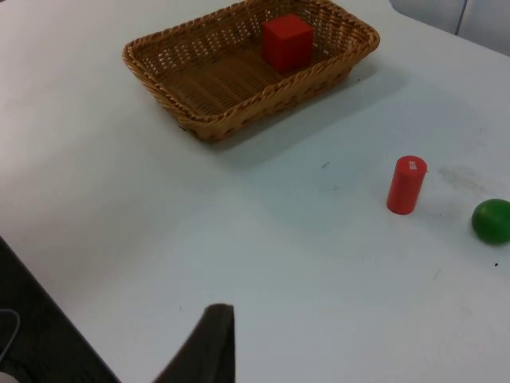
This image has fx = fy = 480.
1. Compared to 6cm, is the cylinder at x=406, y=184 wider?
no
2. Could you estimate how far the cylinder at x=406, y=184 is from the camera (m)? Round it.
0.48
